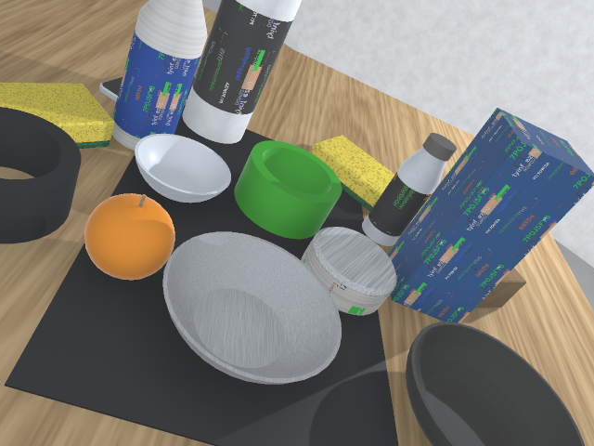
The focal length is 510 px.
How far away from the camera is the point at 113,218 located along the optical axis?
1.101ft

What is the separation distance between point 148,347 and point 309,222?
0.692 ft

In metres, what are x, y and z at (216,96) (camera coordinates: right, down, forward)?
(-0.087, -0.137, 0.546)

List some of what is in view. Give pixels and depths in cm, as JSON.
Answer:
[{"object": "can", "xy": [351, 269], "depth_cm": 44.3}, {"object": "bowl", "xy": [251, 308], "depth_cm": 39.9}, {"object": "sponge", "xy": [354, 169], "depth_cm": 61.7}]

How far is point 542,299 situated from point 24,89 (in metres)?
0.61

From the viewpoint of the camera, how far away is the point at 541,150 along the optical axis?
1.321ft

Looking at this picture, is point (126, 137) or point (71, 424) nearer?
point (71, 424)

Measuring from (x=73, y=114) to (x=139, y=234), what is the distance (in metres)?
0.18

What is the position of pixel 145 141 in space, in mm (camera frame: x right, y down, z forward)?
(-142, -76, 468)

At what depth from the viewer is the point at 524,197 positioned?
424 millimetres

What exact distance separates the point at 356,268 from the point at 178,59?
24.4 centimetres

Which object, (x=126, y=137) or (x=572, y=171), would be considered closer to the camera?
(x=572, y=171)

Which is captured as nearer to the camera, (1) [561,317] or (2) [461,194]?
(2) [461,194]

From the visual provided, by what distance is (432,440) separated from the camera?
1.161ft

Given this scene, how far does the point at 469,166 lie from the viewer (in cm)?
45.8

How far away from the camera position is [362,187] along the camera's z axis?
0.61 metres

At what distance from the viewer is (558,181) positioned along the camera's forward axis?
0.41 metres

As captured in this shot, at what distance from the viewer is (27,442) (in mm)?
261
